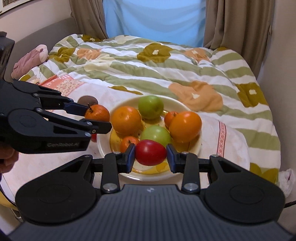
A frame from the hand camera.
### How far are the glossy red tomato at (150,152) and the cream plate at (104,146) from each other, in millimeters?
about 141 millimeters

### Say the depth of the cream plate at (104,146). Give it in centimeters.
about 24.1 centimeters

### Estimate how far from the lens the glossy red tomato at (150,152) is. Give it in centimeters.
about 13.1 centimeters

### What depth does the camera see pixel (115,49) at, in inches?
about 40.4 inches

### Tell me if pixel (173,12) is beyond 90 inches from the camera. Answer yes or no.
no

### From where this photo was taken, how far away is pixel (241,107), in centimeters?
about 57.5 centimeters

